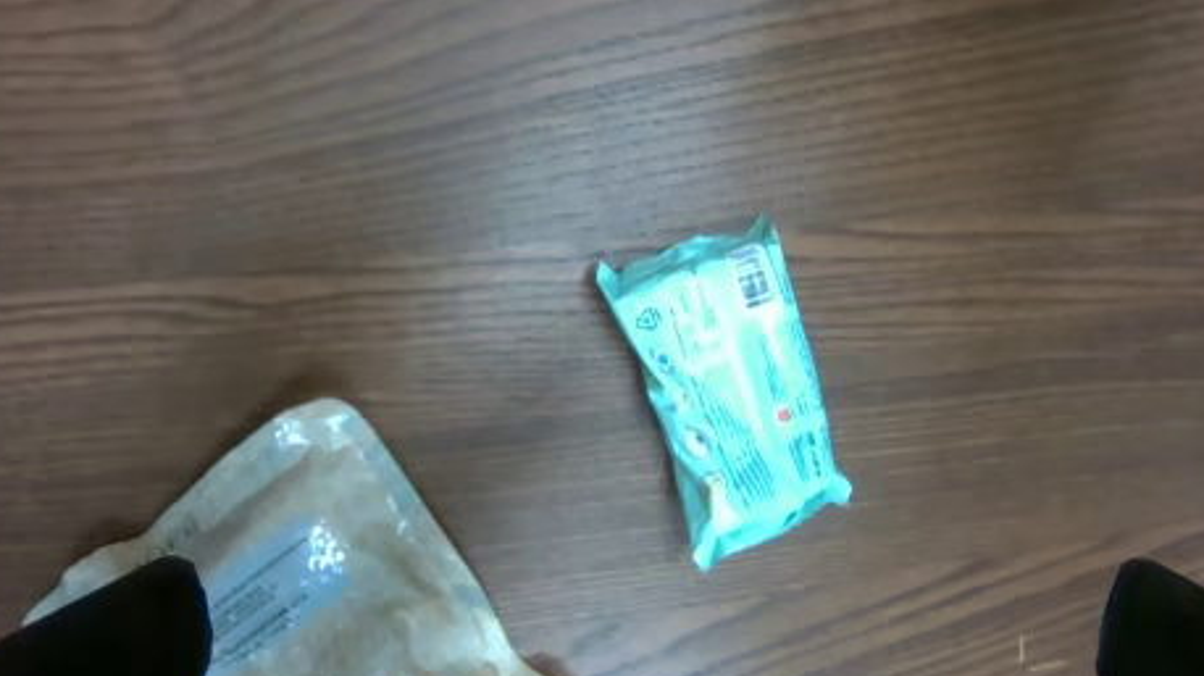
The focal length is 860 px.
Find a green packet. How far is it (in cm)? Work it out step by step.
Position in the image: (703, 303)
Edge pixels: (682, 244), (782, 532)
Apparent size = √((782 - 682)² + (532 - 244)²) = 305 px
Actual size ≈ 12.6 cm
Distance = focal length × actual size / apparent size = 860 × 12.6 / 305 = 35.5 cm
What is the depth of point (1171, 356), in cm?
42.3
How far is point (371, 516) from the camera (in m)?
0.329
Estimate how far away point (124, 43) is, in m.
0.322
